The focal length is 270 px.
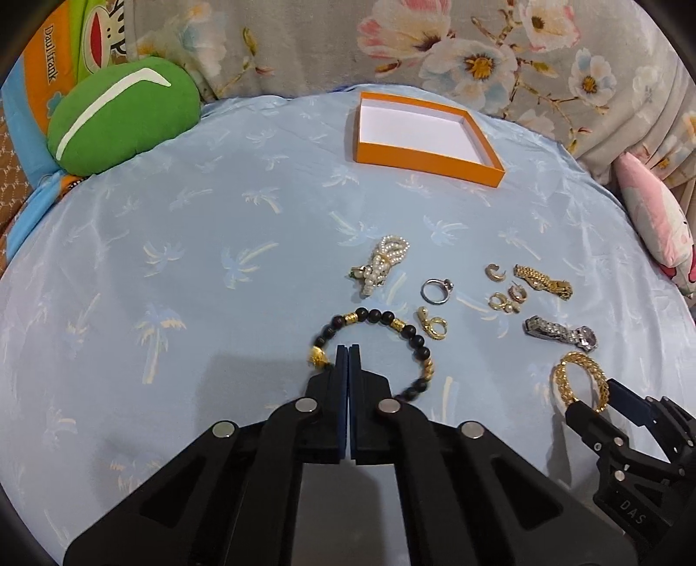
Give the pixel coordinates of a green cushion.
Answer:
(122,113)

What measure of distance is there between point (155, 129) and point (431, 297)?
21.02 inches

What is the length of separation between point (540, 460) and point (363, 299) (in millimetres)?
160

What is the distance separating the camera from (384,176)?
0.293 meters

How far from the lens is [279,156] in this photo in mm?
307

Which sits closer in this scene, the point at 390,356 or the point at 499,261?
the point at 390,356

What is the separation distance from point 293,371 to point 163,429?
0.083 m

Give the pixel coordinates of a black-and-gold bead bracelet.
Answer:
(383, 316)

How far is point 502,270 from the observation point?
0.207m

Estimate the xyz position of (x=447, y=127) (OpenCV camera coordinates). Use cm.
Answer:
(18.2, -28.4, 40.6)

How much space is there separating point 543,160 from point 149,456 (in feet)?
2.218

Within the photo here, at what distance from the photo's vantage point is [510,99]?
42.0 centimetres

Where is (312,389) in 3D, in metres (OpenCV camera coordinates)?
(-0.013, 0.038, 0.090)

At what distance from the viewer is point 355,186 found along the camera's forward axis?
270 millimetres

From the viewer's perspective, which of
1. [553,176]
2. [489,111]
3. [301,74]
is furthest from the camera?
[489,111]

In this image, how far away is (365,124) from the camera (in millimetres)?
377

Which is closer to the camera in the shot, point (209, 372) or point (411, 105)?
point (209, 372)

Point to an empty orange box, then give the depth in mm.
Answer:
(422, 135), 382 mm

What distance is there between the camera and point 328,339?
15.0 cm

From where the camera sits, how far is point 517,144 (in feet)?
1.349
